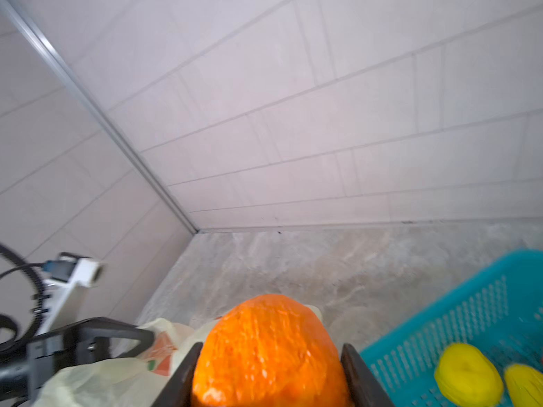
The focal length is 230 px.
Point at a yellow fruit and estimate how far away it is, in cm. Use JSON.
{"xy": [468, 378], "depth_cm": 28.6}
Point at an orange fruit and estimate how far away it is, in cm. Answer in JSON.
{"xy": [269, 368], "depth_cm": 6.8}
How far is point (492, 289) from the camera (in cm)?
32.8
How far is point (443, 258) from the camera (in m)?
0.46
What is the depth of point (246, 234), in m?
0.78
